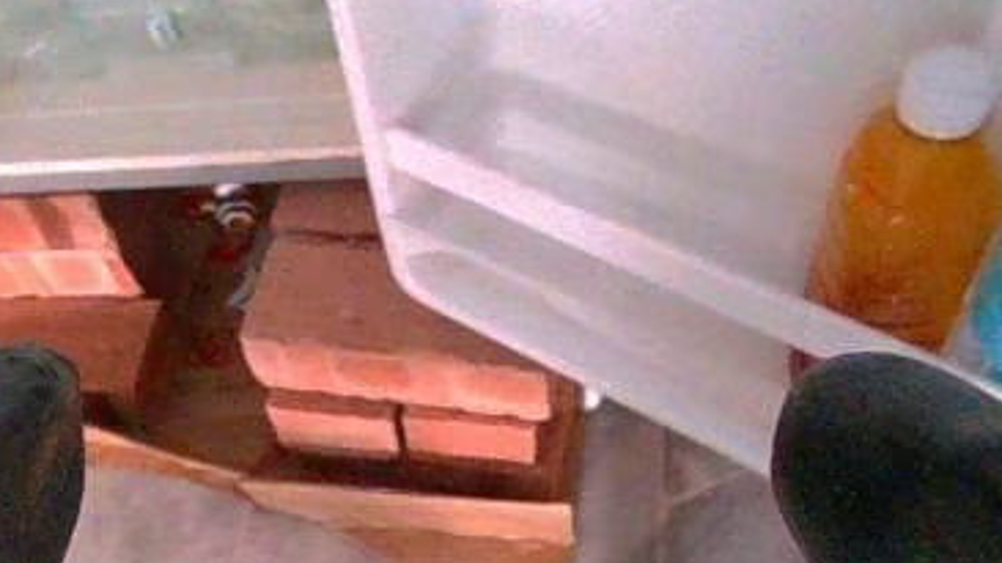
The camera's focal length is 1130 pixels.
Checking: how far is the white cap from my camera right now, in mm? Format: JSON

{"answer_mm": 377}

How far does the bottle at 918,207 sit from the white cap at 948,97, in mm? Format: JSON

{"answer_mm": 42}

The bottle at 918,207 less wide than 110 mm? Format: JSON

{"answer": true}

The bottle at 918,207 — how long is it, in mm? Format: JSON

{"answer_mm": 109}

